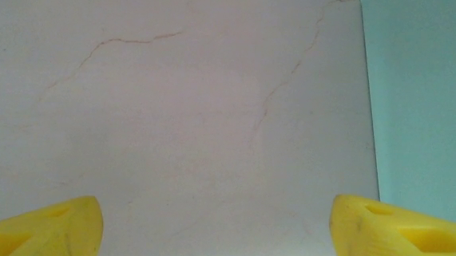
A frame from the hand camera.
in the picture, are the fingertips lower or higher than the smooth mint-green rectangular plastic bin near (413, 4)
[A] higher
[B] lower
B
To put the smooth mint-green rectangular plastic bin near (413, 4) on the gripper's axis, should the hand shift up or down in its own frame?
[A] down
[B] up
B
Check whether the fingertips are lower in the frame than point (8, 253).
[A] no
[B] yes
A
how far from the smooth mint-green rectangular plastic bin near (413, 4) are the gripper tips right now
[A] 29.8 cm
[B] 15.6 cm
A
